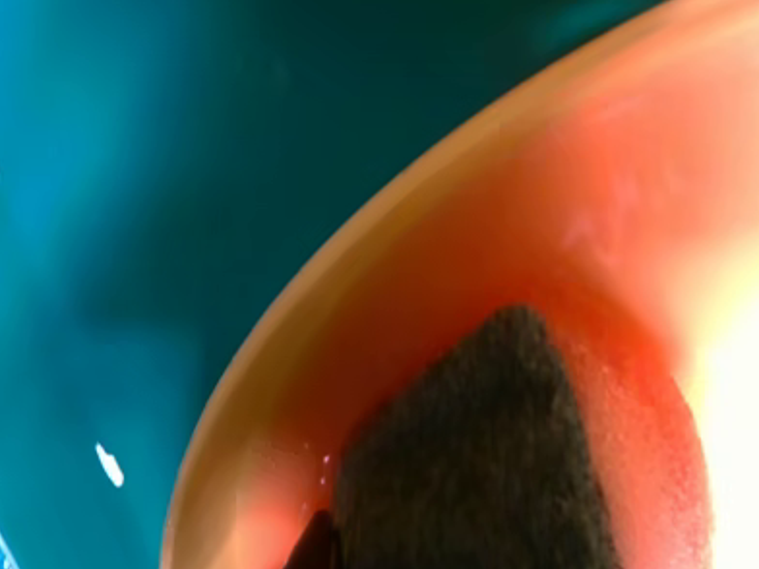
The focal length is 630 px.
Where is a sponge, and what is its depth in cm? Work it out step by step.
Pixel: (469, 504)
Endpoints: (335, 496), (598, 486)
Apparent size = sqrt((598 - 335)^2 + (496 - 486)^2) = 263 px
Physical size ≈ 3.3 cm
Depth = focal length * physical size / apparent size = 630 * 3.3 / 263 = 7.9 cm
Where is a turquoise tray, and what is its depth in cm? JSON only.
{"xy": [64, 153], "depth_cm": 7.5}
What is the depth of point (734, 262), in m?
0.076
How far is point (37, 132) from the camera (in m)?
0.074
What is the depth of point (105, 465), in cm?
9.8
